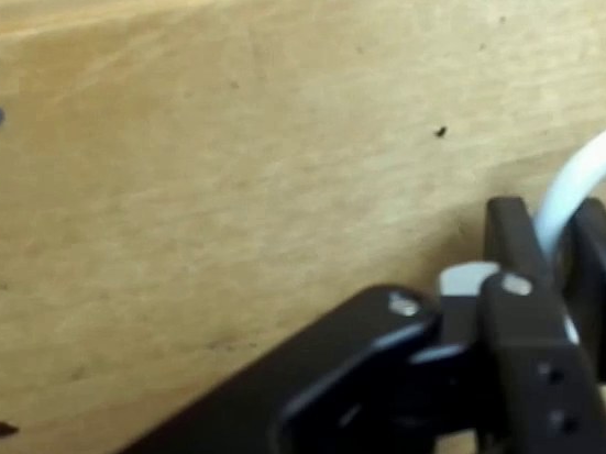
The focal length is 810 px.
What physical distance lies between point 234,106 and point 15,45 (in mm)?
38

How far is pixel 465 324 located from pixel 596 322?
0.028m

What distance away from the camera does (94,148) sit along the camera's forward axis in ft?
0.490

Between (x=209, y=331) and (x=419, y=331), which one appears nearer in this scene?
(x=419, y=331)

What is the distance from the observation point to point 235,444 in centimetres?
9.5

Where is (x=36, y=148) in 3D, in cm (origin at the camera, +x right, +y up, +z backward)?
(-4.6, 1.4, -14.7)

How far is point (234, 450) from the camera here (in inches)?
3.71

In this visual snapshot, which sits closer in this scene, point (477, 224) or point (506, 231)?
point (506, 231)

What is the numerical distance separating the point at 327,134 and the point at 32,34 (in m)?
0.055

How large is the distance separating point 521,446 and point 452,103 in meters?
0.092

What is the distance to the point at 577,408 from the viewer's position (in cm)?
9.0

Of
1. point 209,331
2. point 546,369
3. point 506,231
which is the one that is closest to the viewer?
point 546,369

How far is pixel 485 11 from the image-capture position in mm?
157

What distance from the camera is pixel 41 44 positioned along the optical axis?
0.464 feet

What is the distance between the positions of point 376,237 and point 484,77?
0.132 ft

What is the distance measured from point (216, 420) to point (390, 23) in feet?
0.285

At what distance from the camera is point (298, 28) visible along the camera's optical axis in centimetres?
15.0

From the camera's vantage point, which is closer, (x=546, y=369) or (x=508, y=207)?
(x=546, y=369)

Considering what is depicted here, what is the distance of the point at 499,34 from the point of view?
0.159 meters

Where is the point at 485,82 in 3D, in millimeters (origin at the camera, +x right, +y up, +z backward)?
(38, 30, -162)

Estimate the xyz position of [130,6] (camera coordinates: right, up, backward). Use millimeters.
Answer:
(-30, 39, -143)

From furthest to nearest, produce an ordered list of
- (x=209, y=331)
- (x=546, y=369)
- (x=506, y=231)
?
(x=209, y=331) > (x=506, y=231) > (x=546, y=369)

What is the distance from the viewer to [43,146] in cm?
14.7
